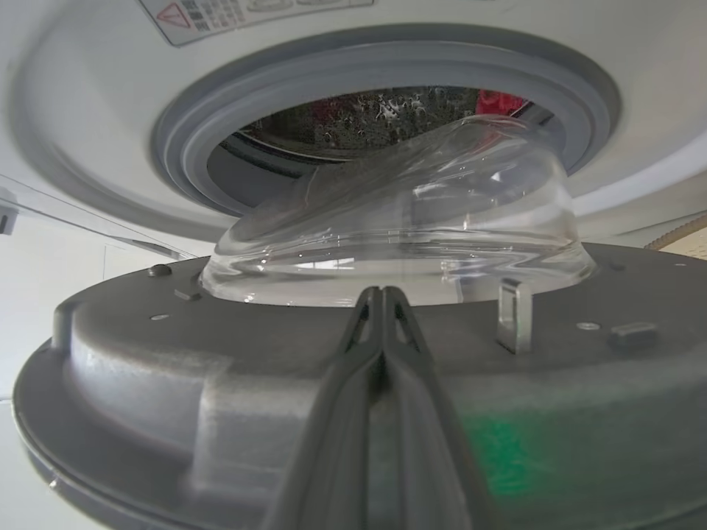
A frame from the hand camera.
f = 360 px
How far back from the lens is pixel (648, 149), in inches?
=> 9.0 inches
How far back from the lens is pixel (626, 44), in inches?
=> 5.8 inches
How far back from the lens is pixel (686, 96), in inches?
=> 6.8 inches
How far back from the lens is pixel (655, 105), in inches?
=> 7.2 inches
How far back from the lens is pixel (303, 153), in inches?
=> 15.2 inches
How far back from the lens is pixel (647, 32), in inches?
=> 5.5 inches
